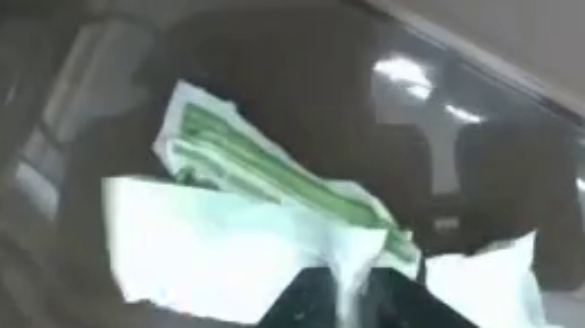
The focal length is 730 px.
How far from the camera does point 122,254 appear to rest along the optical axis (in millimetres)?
148

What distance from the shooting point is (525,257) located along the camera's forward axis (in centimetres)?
14.3

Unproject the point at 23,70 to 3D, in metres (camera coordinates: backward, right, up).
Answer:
(-0.147, -0.054, 0.019)

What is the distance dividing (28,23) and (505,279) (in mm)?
107

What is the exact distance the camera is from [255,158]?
139 mm

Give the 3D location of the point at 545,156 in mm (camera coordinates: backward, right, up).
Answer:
(-147, 51, 2)

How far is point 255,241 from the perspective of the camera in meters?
0.139

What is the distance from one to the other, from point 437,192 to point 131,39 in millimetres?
68

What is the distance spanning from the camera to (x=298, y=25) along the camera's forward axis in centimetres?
14.5

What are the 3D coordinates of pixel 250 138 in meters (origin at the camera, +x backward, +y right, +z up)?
(-0.143, -0.008, 0.005)

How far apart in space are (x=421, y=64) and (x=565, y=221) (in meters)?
0.044

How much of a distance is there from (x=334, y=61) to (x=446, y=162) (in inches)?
1.20

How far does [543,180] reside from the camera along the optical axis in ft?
0.485

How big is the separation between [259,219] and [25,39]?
0.059m

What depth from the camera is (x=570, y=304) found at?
150 mm

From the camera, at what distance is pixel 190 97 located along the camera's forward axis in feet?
0.477

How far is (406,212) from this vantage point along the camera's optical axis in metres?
0.149

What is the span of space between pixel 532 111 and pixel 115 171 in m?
0.085
